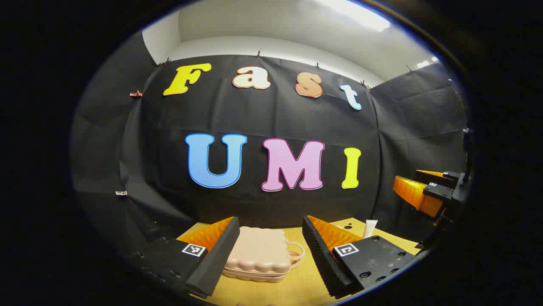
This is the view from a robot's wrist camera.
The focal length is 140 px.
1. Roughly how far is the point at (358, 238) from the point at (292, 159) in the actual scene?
0.707 meters
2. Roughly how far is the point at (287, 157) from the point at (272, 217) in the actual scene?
0.419 meters
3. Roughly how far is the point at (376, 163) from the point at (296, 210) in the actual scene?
0.807 meters
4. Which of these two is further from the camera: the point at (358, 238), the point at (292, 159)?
the point at (292, 159)
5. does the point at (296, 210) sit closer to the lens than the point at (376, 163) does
yes
